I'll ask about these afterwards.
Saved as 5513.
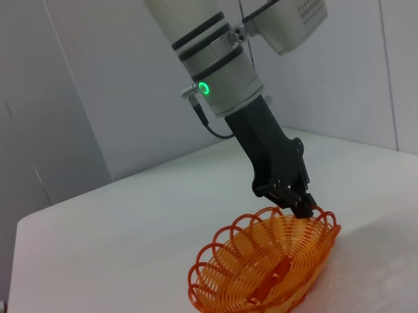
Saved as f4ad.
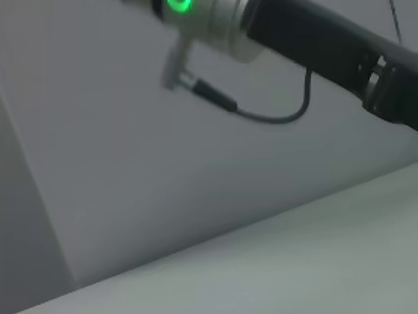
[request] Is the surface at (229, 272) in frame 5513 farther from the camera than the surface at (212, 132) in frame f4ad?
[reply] No.
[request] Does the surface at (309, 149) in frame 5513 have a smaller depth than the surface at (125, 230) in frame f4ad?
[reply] Yes.
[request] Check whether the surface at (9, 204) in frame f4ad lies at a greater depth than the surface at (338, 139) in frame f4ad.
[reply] Yes.
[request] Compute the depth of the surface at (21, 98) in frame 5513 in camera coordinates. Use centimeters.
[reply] 100.5
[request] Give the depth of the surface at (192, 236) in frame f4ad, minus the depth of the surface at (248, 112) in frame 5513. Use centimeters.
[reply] 55.5
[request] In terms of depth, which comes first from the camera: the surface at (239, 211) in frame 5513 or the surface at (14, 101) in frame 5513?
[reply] surface at (239, 211) in frame 5513
